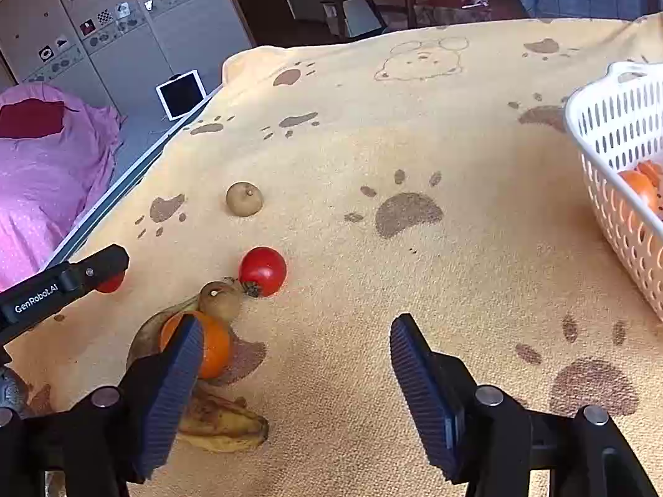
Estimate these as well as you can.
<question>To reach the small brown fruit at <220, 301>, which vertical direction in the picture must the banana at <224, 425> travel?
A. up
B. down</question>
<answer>A</answer>
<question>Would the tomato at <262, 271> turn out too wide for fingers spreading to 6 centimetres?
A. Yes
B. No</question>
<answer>B</answer>
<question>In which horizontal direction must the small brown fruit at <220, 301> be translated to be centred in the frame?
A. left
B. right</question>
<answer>B</answer>
